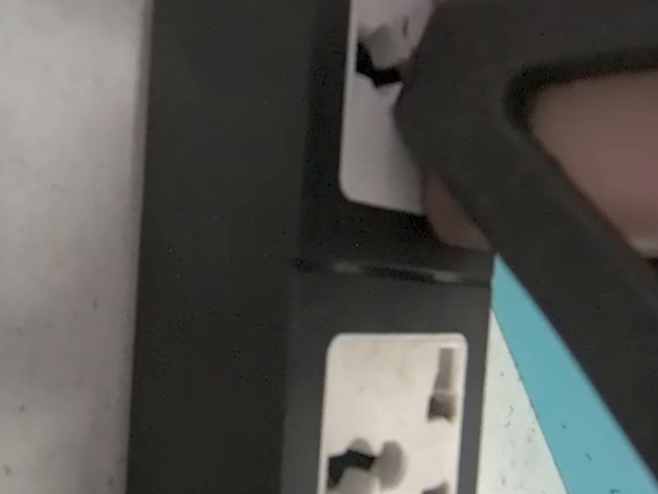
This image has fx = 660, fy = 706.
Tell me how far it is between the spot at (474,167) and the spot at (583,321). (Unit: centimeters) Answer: 2.1 cm
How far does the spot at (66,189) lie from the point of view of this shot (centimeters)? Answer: 9.1 cm
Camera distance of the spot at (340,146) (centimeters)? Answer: 8.6 cm
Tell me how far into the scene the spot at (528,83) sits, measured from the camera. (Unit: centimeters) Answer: 8.0 cm
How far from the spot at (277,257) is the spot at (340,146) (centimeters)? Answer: 1.5 cm
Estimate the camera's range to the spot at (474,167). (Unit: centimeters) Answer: 8.0 cm
